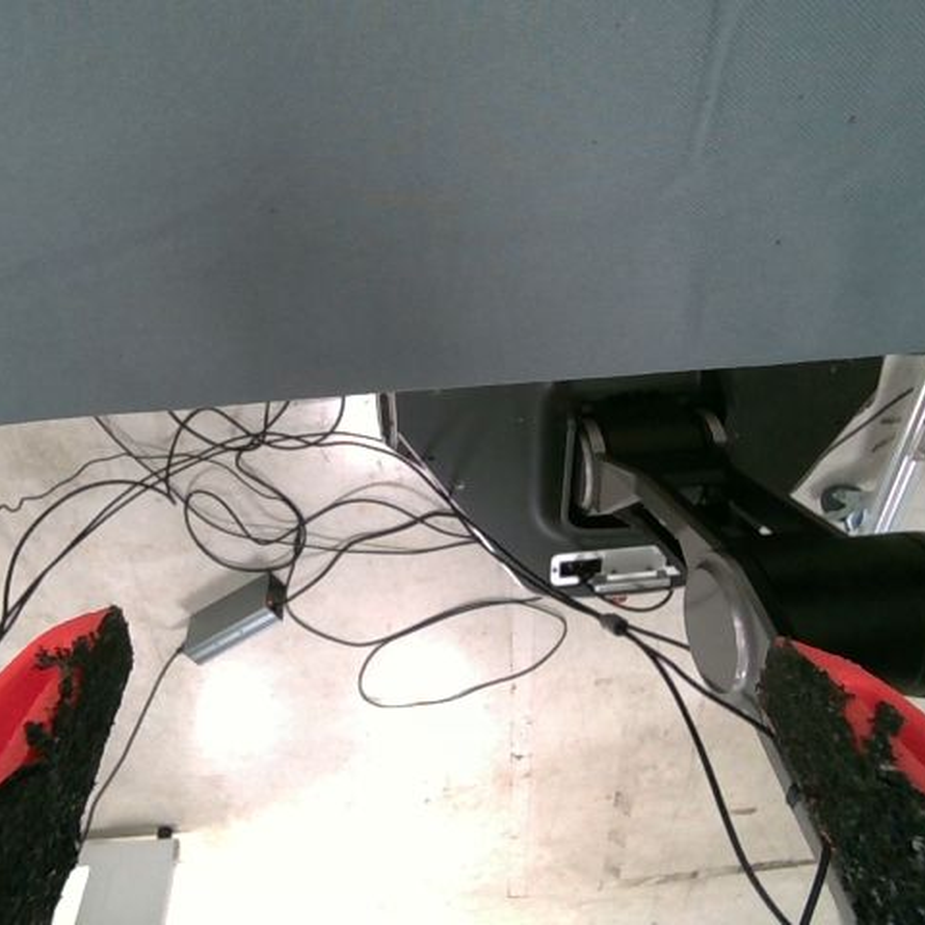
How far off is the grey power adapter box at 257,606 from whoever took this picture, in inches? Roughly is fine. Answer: Depth: 54 inches.
